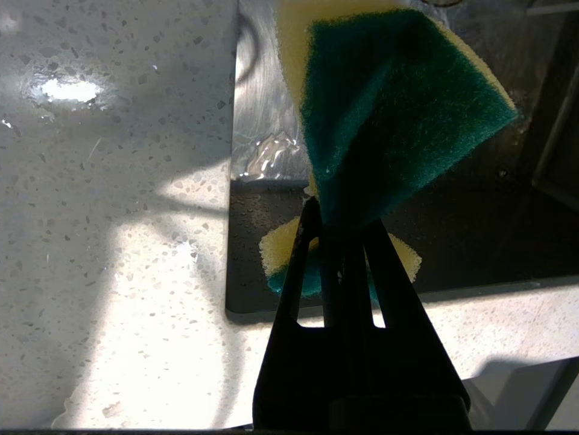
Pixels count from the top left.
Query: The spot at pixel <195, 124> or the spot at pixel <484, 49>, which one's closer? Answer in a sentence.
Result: Comparing the spot at pixel <484, 49> with the spot at pixel <195, 124>, the nearer to the camera is the spot at pixel <195, 124>.
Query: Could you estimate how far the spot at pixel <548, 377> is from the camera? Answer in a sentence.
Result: The range from the camera to the spot at pixel <548, 377> is 557mm.
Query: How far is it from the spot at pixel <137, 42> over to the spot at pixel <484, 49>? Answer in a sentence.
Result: In the real scene, the spot at pixel <137, 42> and the spot at pixel <484, 49> are separated by 425mm, point to point.
